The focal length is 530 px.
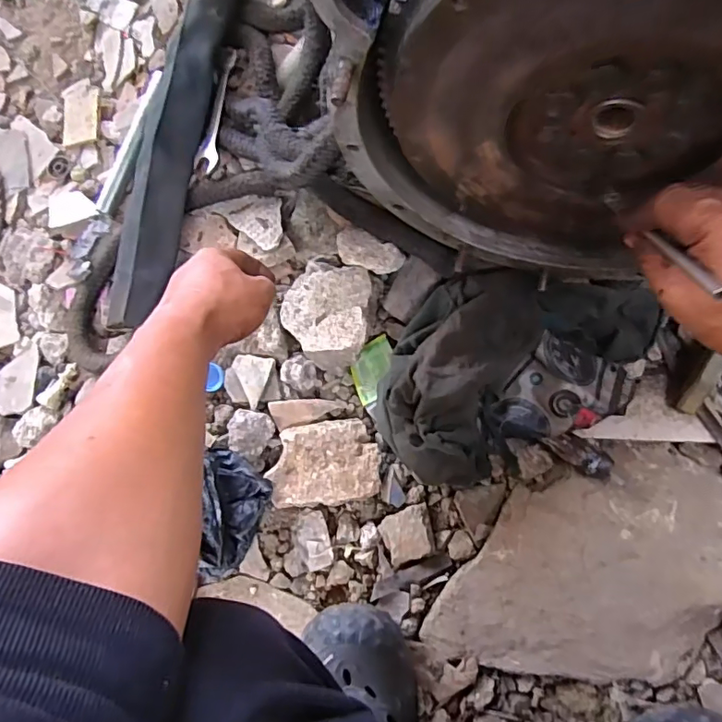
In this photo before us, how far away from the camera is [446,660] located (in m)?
0.53

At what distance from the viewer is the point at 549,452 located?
21.35 inches

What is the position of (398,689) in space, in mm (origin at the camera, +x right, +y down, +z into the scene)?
(35, 309, 498)

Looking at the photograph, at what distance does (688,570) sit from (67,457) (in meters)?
0.54

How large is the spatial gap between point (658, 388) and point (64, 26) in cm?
84.7

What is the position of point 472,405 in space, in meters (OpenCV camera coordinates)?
(0.104, 0.042, 0.495)

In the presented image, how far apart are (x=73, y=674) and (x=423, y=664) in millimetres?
456

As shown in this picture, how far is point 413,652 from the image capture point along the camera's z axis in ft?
1.76

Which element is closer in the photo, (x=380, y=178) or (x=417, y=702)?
(x=380, y=178)

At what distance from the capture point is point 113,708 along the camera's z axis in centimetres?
15.7

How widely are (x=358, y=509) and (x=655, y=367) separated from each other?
35.0 centimetres

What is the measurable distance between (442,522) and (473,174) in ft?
1.15

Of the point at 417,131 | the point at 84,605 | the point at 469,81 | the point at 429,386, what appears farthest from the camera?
the point at 429,386

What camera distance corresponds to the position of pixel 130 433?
22.7 cm

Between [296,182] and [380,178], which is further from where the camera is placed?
[296,182]

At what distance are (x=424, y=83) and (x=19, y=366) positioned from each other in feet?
1.89

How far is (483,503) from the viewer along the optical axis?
548 mm

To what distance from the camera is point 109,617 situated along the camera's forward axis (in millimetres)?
173

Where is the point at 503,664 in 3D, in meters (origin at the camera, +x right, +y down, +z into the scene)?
(0.140, 0.298, 0.520)

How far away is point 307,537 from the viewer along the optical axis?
1.866ft

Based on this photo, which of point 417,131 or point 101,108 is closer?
point 417,131

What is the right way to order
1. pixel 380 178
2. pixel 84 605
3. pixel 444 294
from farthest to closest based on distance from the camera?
pixel 444 294, pixel 380 178, pixel 84 605

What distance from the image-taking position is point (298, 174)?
0.47 meters
